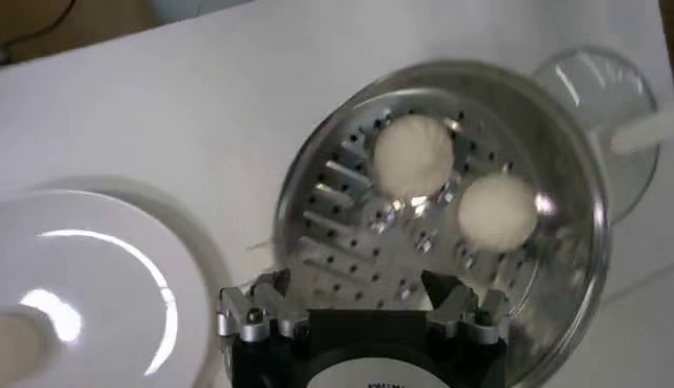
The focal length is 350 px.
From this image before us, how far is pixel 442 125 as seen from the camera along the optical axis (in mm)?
347

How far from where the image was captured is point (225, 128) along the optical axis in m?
0.444

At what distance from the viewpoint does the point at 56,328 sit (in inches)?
16.34

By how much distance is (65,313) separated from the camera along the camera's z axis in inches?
16.38

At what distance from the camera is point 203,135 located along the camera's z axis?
1.439 ft

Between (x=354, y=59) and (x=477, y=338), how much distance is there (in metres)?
0.414

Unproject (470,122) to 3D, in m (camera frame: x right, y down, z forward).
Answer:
(0.133, -0.074, 0.353)

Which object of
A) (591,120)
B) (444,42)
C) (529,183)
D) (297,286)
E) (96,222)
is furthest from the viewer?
(591,120)

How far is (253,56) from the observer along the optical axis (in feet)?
1.468

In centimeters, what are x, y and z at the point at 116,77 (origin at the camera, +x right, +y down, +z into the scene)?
(-27.2, -14.3, 41.4)

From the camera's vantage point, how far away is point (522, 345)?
317 millimetres

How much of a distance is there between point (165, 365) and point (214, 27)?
0.436m

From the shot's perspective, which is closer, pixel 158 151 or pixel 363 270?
pixel 363 270

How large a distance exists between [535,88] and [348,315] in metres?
0.243

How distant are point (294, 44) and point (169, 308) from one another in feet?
1.242

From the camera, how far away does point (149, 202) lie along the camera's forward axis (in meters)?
0.430

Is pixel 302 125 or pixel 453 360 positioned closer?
pixel 453 360
